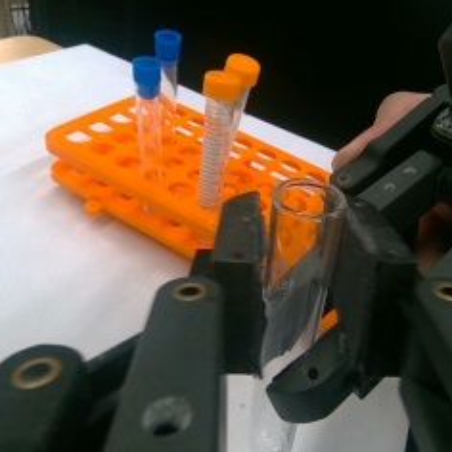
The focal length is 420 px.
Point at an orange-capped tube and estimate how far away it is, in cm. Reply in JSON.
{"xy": [223, 83], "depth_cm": 22.3}
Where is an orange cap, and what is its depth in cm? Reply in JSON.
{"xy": [240, 64], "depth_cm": 24.7}
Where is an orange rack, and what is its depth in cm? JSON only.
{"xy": [92, 142], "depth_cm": 29.7}
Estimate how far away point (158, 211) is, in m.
0.275
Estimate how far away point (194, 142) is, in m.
0.330
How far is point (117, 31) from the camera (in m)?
1.306
